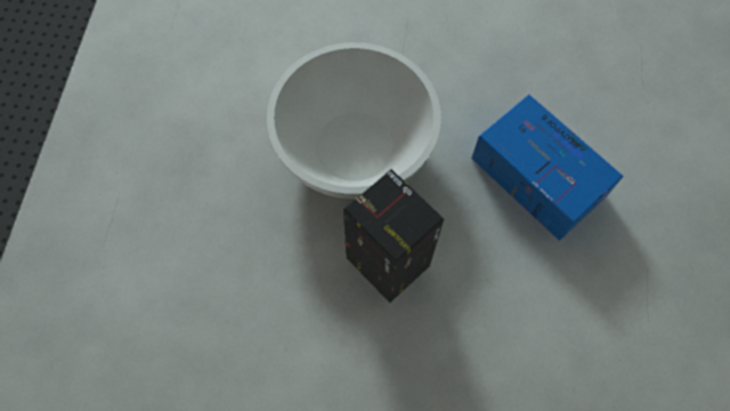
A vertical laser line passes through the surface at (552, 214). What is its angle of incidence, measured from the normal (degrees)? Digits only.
90
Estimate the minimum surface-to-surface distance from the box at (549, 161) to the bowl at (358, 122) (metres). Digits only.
0.03
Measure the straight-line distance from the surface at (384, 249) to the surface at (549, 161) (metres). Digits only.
0.13
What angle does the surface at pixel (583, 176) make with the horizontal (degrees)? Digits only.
0
